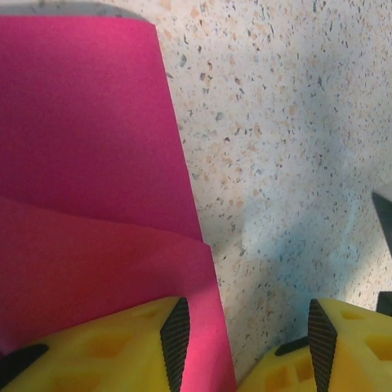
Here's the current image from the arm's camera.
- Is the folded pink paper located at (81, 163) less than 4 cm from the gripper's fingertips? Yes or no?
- no
